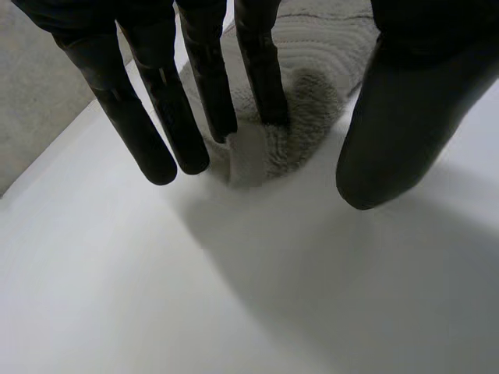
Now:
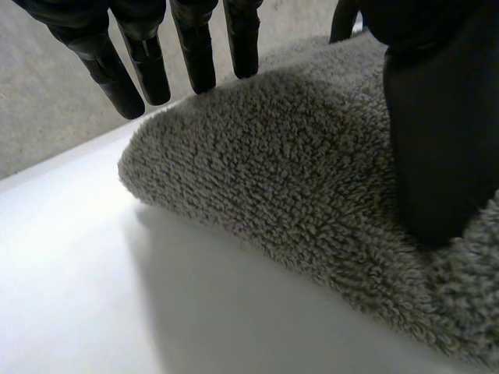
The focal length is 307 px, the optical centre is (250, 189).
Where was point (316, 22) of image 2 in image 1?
out of view
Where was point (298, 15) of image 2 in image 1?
out of view
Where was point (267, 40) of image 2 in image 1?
out of view
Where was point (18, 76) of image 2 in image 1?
out of view
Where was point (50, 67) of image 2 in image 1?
out of view
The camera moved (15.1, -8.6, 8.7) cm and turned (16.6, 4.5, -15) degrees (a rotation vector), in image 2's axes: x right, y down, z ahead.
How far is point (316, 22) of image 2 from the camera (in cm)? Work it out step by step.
In image 1: out of view, so can't triangulate
Depth ≈ 77.6 cm
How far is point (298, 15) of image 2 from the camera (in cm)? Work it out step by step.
In image 1: out of view, so can't triangulate
Depth ≈ 74.5 cm
